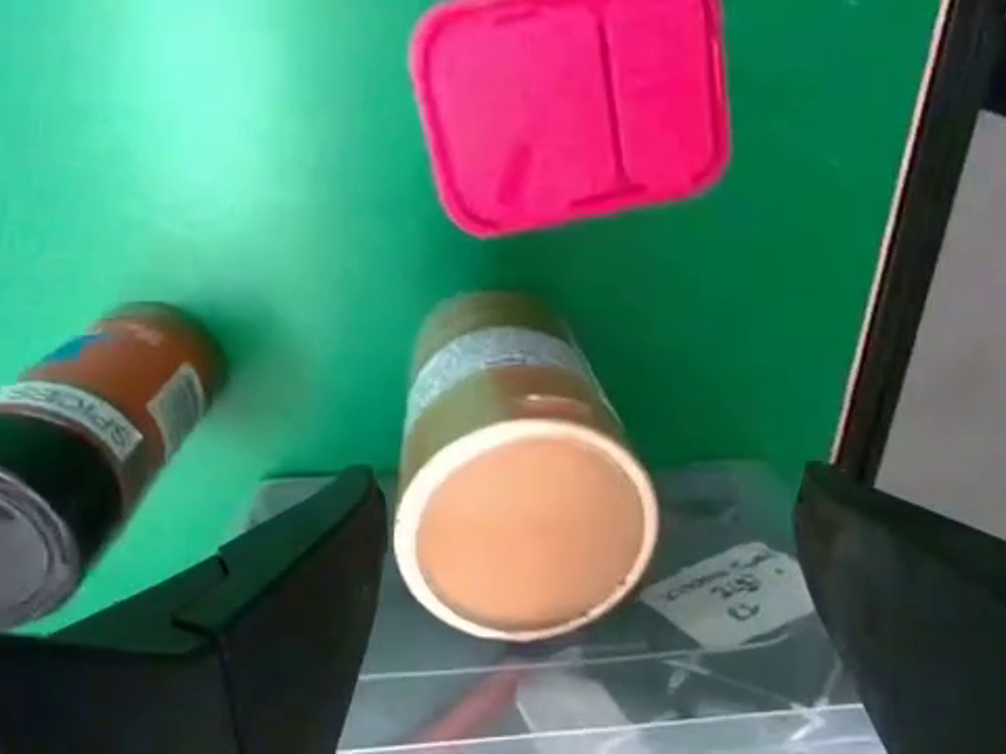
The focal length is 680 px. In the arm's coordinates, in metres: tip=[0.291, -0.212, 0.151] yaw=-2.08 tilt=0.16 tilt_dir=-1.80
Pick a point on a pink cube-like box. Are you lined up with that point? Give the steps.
Pink cube-like box: at (573, 105)
Going straight down, the gripper lands at: (561, 446)
Error right in the image: about 0.007 m
Error up in the image: about 0.063 m
Image right, in the arm's axes = (cos(yaw), sin(yaw)) = (cos(-2.08), sin(-2.08)) = (-0.487, -0.873)
Image up, in the arm's axes = (-sin(yaw), cos(yaw)) = (0.873, -0.487)
Move = error right * image right + error up * image up = 0.007 * (-0.487, -0.873) + 0.063 * (0.873, -0.487) = (0.052, -0.037) m
New position = tip + move = (0.291, -0.212) + (0.052, -0.037) = (0.343, -0.249) m
Length of the move = sqrt(0.052^2 + (-0.037)^2) = 0.064 m
Lined up (within 0.02 m)? 0.064 >= 0.02, so no
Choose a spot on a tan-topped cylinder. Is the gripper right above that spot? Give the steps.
Tan-topped cylinder: at (527, 520)
Going straight down, the gripper lands at: (561, 446)
Error right in the image: about -0.007 m
Error up in the image: about -0.016 m
Image right, in the arm's axes = (cos(yaw), sin(yaw)) = (cos(-2.08), sin(-2.08)) = (-0.487, -0.873)
Image up, in the arm's axes = (-sin(yaw), cos(yaw)) = (0.873, -0.487)
Move = error right * image right + error up * image up = -0.007 * (-0.487, -0.873) + (-0.016) * (0.873, -0.487) = (-0.011, 0.014) m
New position = tip + move = (0.291, -0.212) + (-0.011, 0.014) = (0.280, -0.198) m
Length of the move = sqrt((-0.011)^2 + 0.014^2) = 0.018 m
Lined up (within 0.02 m)? 0.018 < 0.02, so yes
